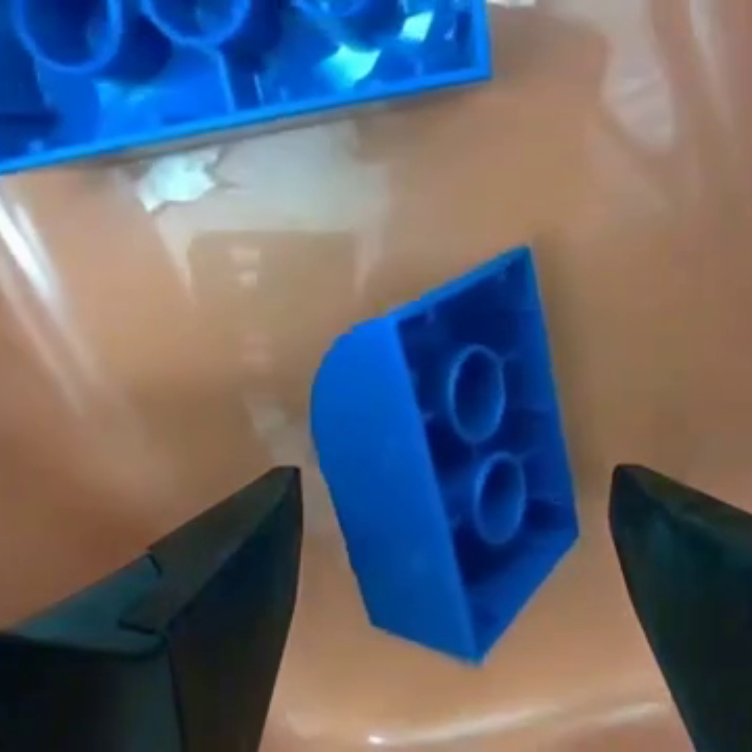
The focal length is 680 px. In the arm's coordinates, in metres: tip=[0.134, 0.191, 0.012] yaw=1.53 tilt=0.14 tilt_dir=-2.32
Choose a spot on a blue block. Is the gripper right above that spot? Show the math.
Blue block: pixel (435, 395)
Spot straight below the gripper: (455, 499)
Gap right in the image: about -0.002 m
Gap up in the image: about 0.022 m
Image right, in the arm's axes = (cos(yaw), sin(yaw)) = (cos(1.53), sin(1.53)) = (0.041, 0.999)
Image up, in the arm's axes = (-sin(yaw), cos(yaw)) = (-0.999, 0.041)
Move = gap right * image right + gap up * image up = -0.002 * (0.041, 0.999) + 0.022 * (-0.999, 0.041) = (-0.022, -0.001) m
Goal = tip + move = (0.134, 0.191) + (-0.022, -0.001) = (0.112, 0.190) m
Distance to move = sqrt((-0.022)^2 + (-0.001)^2) = 0.022 m
Lined up (within 0.02 m)? 0.022 >= 0.02, so no
